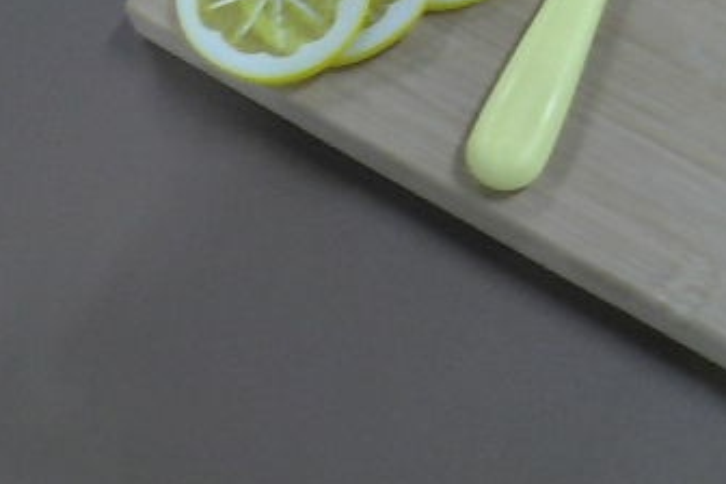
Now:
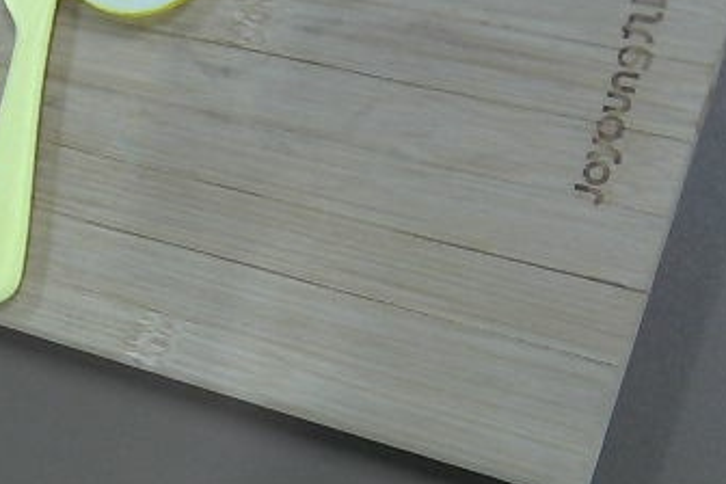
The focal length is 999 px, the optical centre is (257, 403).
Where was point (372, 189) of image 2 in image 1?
out of view
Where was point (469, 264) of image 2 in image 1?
out of view
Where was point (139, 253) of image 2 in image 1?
[693, 184]
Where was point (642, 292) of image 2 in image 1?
out of view
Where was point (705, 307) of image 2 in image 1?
out of view
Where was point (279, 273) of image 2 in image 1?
out of view
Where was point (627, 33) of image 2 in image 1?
out of view
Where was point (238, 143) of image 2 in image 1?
out of view
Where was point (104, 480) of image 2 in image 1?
[551, 434]
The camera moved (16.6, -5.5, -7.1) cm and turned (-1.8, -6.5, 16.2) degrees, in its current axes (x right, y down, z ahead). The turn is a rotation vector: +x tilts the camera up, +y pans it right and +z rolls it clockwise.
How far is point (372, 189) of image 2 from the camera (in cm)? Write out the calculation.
Same point in image 1: out of view, so can't triangulate
Estimated depth ≈ 30.8 cm
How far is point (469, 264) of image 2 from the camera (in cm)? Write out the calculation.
Same point in image 1: out of view, so can't triangulate
Estimated depth ≈ 29.8 cm
